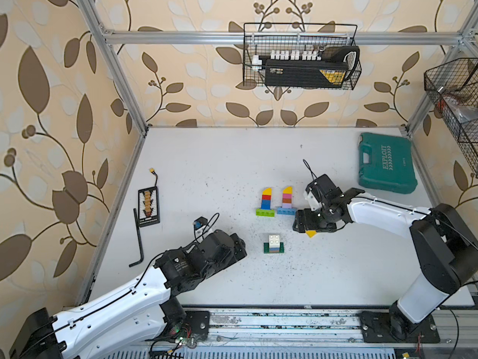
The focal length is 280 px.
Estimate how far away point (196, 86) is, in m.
1.097
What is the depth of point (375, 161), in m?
1.047
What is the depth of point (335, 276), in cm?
84.5
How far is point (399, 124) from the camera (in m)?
1.250
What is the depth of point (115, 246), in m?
0.913
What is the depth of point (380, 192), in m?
1.017
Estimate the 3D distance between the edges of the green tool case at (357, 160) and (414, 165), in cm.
21.3
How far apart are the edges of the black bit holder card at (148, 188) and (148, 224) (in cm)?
12.8
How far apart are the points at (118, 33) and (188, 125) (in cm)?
43.2
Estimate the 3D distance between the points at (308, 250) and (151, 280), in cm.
51.0
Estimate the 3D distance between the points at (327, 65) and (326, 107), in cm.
35.5
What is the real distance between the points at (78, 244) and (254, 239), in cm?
53.4
